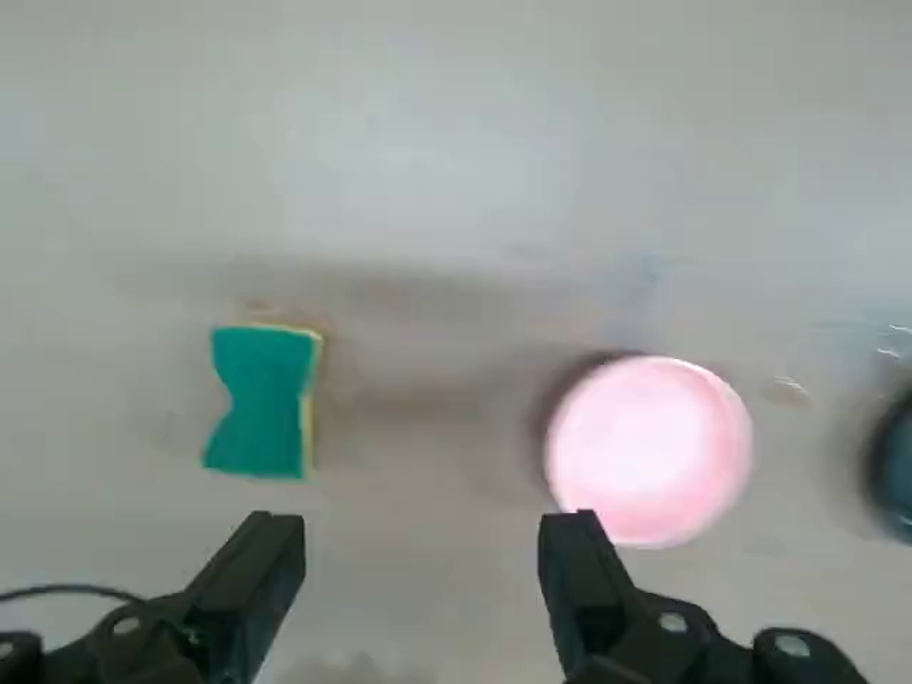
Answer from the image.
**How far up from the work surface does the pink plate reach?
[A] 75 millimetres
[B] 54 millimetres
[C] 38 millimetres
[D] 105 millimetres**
B

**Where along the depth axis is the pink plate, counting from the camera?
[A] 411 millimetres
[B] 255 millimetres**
A

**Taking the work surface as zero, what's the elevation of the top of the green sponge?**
31 millimetres

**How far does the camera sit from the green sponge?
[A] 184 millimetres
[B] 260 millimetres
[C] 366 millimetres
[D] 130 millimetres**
C

